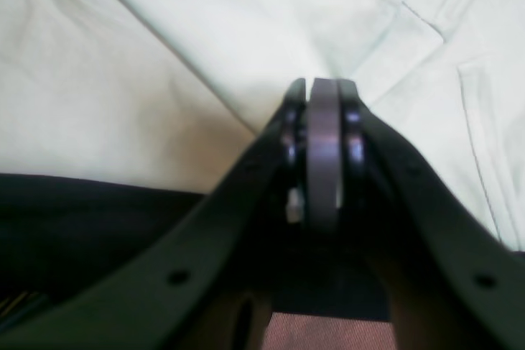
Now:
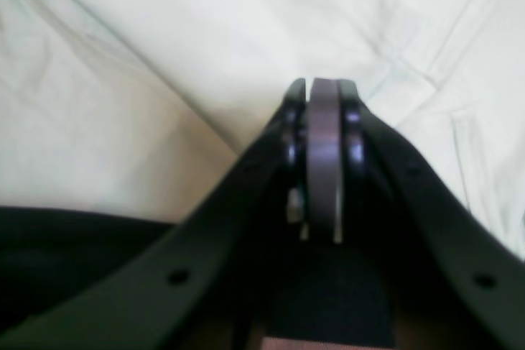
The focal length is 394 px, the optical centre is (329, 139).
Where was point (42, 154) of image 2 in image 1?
[26, 116]
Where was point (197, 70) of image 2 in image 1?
[189, 22]
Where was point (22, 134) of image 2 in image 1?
[5, 94]
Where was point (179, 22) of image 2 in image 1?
out of view
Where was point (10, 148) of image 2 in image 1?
out of view
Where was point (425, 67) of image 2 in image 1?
[431, 17]
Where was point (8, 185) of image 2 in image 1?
out of view
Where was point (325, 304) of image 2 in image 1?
[326, 273]
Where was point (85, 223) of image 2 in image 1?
[73, 190]
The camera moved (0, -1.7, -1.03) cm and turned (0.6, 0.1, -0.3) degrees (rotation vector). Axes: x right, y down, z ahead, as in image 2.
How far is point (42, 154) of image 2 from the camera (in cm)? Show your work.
Same point in image 1: (26, 116)
Lens distortion: small
Corrected for the turn = (26, 116) rotated by (-0.6, -0.1, 0.3) degrees = (25, 119)
Parallax in y = 119 − 154 = -35 px
Pixels from centre = 119 − 139 = -20 px
Depth = (focal length × move down − pixels from centre × move ahead) / parallax = (394 × (-1.7) − (-20) × (-1.03)) / (-35) = (-669.8 − 20.6) / (-35) = -690.4 / (-35) = 19.7 cm
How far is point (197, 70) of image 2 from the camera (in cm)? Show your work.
Same point in image 1: (189, 22)
Lens distortion: small
Corrected for the turn = (189, 22) rotated by (-0.6, -0.1, 0.3) degrees = (189, 26)
Parallax in y = 26 − 70 = -44 px
Pixels from centre = 26 − 139 = -113 px
Depth = (focal length × move down − pixels from centre × move ahead) / parallax = (394 × (-1.7) − (-113) × (-1.03)) / (-44) = (-669.8 − 116.39) / (-44) = -786.19 / (-44) = 17.9 cm
